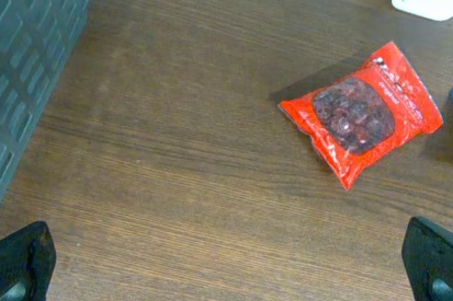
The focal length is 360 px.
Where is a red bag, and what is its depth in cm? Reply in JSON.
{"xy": [360, 116], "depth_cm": 38.1}
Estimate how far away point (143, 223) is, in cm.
33.9
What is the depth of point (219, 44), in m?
0.43
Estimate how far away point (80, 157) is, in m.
0.35
